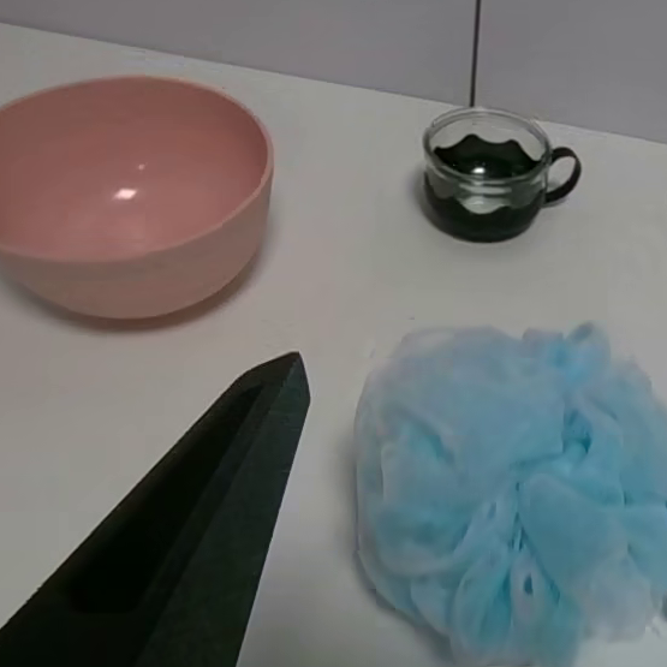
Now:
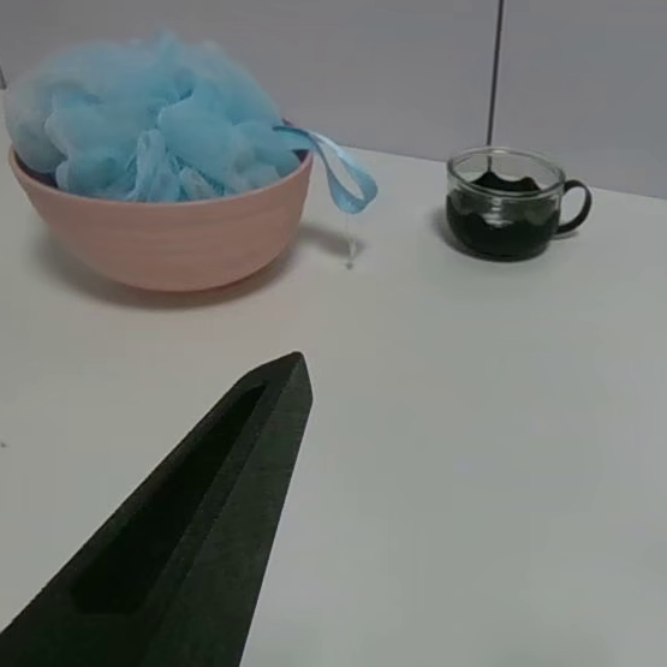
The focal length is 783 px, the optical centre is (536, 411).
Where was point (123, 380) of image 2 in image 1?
[99, 420]
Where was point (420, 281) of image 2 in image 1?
[398, 274]
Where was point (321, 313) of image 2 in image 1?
[300, 313]
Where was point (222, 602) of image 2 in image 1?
on the gripper
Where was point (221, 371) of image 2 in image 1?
[197, 405]
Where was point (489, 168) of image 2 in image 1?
[471, 132]
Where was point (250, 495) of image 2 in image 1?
on the gripper
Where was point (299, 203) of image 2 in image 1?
[265, 211]
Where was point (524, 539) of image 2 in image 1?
hidden
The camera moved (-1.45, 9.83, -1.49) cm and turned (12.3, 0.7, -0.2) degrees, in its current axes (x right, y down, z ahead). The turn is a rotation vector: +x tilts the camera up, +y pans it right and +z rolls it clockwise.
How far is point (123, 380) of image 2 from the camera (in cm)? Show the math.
Same point in image 1: (99, 420)
Lens distortion: small
Corrected for the turn = (99, 420) rotated by (-12.3, -0.7, 0.2) degrees = (74, 590)
Parallax in y = 590 − 380 = 210 px
Pixels from centre = 590 − 411 = 179 px
Depth = (focal length × move down − pixels from centre × move ahead) / parallax = (783 × 9.83 − 179 × (-1.49)) / 210 = (7696.89 − (-266.71)) / 210 = 7963.6 / 210 = 37.9 cm
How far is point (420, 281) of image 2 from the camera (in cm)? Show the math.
Same point in image 1: (398, 274)
Lens distortion: small
Corrected for the turn = (398, 274) rotated by (-12.3, -0.7, 0.2) degrees = (390, 443)
Parallax in y = 443 − 281 = 162 px
Pixels from centre = 443 − 411 = 32 px
Depth = (focal length × move down − pixels from centre × move ahead) / parallax = (783 × 9.83 − 32 × (-1.49)) / 162 = (7696.89 − (-47.68)) / 162 = 7744.57 / 162 = 47.8 cm
